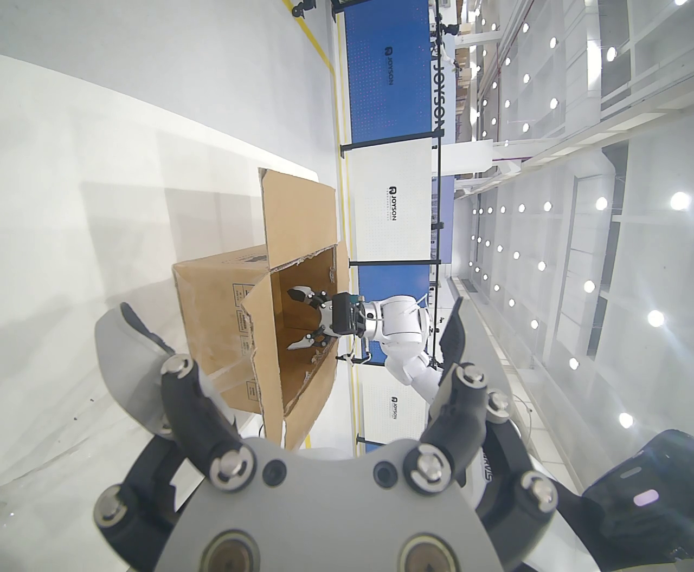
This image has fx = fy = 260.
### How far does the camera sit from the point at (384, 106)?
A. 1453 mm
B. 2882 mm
B

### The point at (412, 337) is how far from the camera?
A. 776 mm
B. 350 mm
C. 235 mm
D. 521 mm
D

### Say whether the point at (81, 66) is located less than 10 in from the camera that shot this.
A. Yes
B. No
B

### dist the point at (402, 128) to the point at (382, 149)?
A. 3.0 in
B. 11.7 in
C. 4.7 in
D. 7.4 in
B

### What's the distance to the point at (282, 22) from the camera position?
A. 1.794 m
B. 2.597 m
A

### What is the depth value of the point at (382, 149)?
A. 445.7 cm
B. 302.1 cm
B

